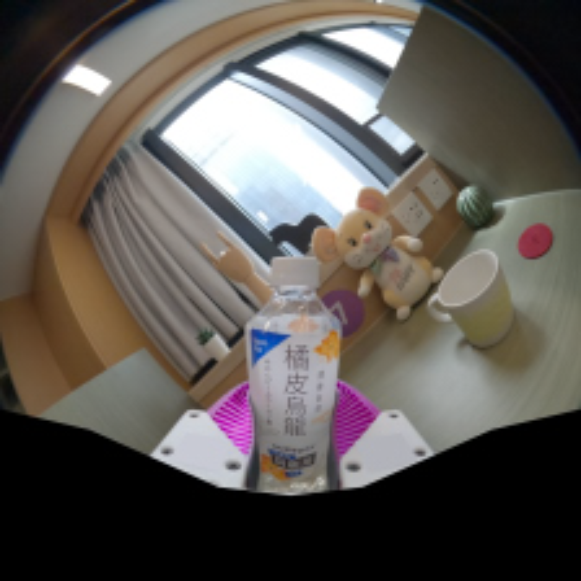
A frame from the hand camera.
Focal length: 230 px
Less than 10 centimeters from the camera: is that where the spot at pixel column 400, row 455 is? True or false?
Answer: True
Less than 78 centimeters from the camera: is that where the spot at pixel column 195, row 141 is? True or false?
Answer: False
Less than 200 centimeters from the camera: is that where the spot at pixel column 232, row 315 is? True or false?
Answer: True
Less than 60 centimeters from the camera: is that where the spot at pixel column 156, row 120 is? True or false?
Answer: False
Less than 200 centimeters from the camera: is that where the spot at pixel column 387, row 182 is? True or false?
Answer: True
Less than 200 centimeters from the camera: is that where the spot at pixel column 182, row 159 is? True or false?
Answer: True
